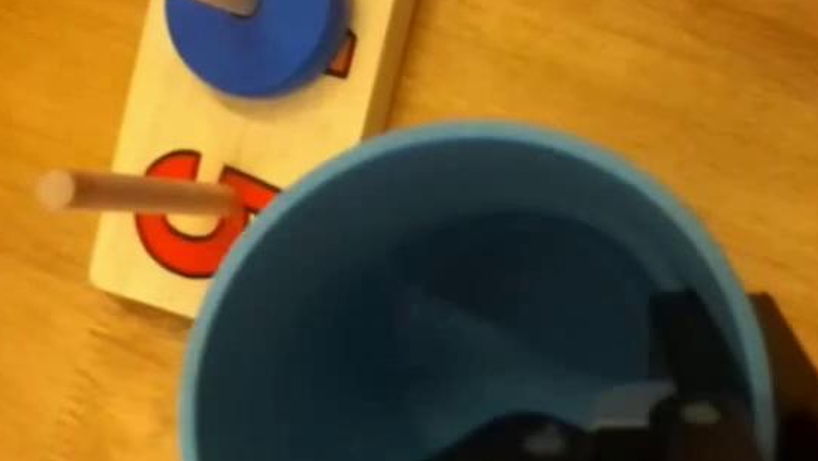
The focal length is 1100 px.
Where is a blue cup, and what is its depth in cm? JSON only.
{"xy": [426, 306], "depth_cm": 20.6}
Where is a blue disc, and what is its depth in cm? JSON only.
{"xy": [253, 54], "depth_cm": 22.2}
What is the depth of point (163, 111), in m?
0.237
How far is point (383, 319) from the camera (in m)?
0.197
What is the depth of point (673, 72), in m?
0.220
